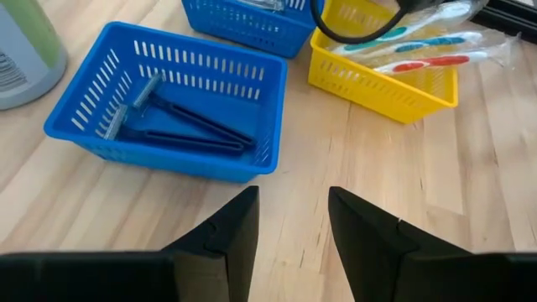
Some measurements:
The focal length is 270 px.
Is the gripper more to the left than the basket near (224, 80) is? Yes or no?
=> no
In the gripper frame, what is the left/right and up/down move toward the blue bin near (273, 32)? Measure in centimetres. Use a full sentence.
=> Move the gripper 0.8 cm to the left and 7.8 cm up.
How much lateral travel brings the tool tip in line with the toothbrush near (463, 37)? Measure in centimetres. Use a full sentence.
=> The left/right gap between the gripper fingers and the toothbrush near (463, 37) measures 19.1 cm to the right.
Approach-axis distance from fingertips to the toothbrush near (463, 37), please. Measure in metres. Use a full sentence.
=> To be level with the toothbrush near (463, 37), the gripper must still advance 0.210 m.
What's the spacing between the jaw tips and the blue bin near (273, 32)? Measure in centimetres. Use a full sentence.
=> The straight-line distance between the gripper tips and the blue bin near (273, 32) is 23.4 cm.
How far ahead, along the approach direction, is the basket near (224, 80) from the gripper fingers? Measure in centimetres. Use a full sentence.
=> For the fingertips to be even with the basket near (224, 80), the arm must advance 17.0 cm.
